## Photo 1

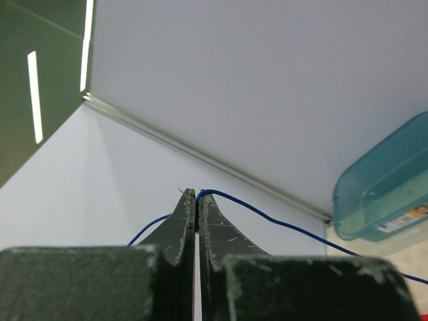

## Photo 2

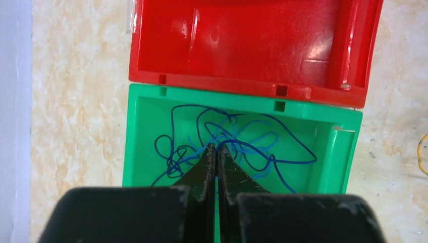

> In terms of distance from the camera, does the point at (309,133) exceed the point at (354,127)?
Yes
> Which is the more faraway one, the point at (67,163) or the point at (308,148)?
The point at (67,163)
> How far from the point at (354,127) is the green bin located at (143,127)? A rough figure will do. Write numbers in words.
One hundred sixty-eight millimetres
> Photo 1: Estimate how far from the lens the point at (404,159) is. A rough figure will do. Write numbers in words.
Seven hundred ninety-seven millimetres
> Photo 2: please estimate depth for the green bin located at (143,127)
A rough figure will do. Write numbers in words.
One hundred ninety-one millimetres
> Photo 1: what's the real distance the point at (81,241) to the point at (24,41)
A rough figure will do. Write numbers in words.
One thousand forty-nine millimetres
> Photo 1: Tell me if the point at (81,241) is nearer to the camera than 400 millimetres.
No
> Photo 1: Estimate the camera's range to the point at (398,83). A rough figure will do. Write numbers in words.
Six hundred ninety-eight millimetres
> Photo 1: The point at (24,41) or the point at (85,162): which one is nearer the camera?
The point at (85,162)
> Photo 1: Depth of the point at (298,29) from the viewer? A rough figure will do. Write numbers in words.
Six hundred seventy-two millimetres
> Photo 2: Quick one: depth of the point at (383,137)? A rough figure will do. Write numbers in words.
One hundred eighty-four millimetres
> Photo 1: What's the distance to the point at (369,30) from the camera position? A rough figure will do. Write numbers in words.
Six hundred thirty-nine millimetres
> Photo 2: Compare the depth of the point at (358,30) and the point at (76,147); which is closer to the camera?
The point at (358,30)
